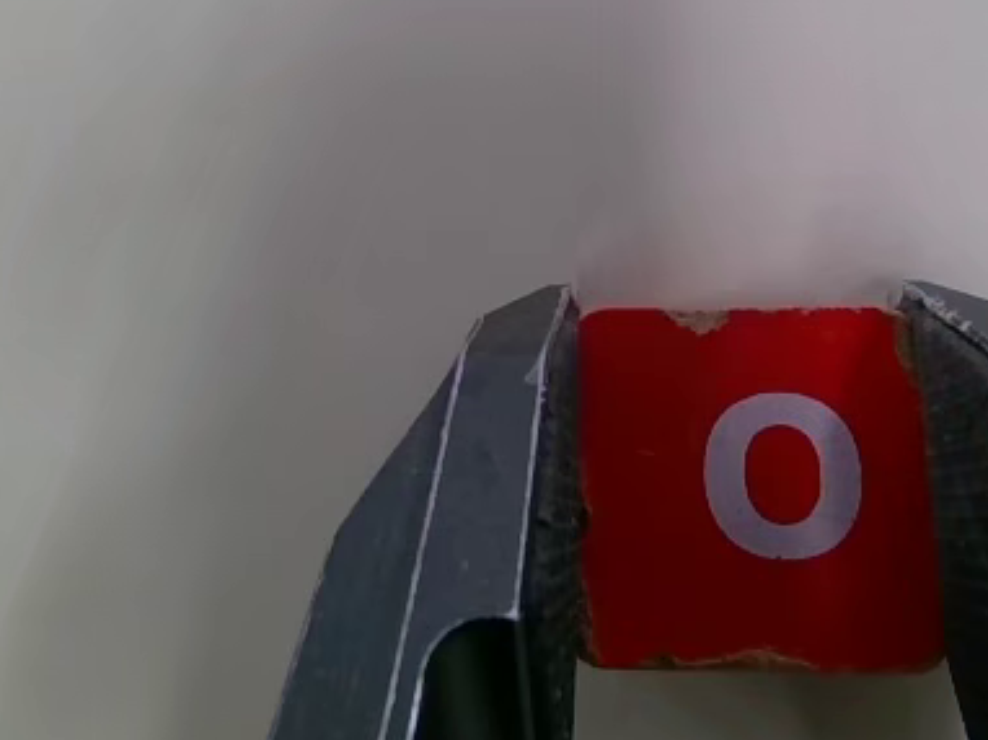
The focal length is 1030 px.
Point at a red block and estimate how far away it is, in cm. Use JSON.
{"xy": [759, 534], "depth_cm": 9.3}
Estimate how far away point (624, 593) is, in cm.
9.2
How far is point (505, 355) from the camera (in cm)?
8.5
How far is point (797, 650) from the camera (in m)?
0.088
